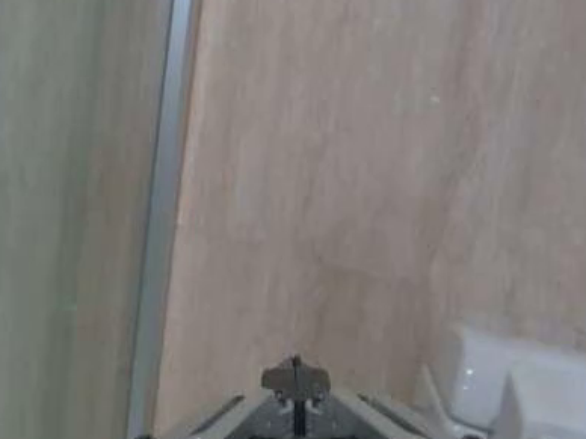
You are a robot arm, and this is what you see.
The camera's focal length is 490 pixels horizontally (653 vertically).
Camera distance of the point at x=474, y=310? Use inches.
26.6

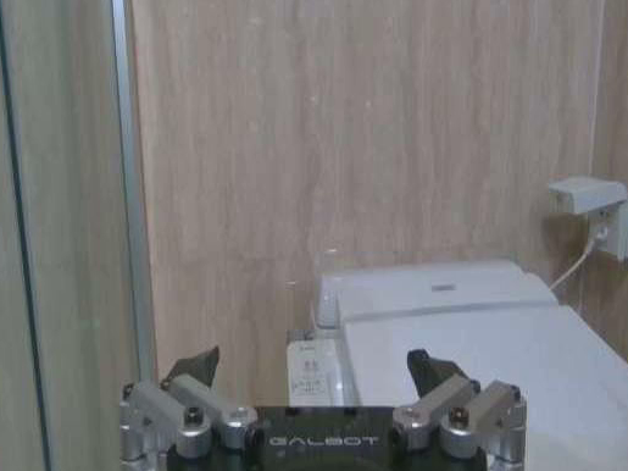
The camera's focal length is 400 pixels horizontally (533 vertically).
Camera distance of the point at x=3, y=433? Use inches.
19.2

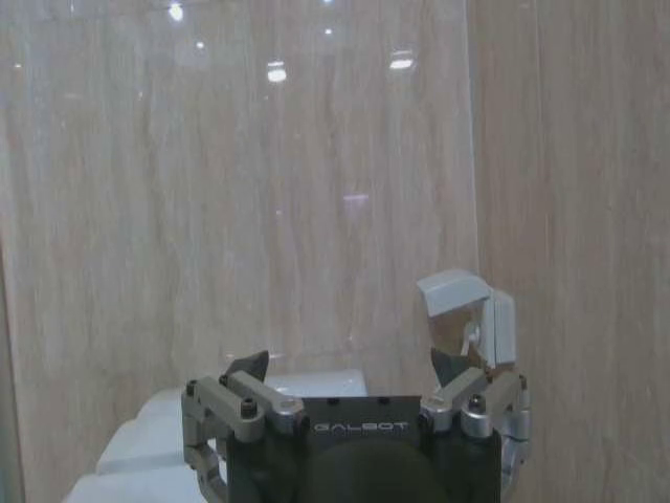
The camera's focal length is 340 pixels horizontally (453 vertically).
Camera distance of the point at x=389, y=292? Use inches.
29.0

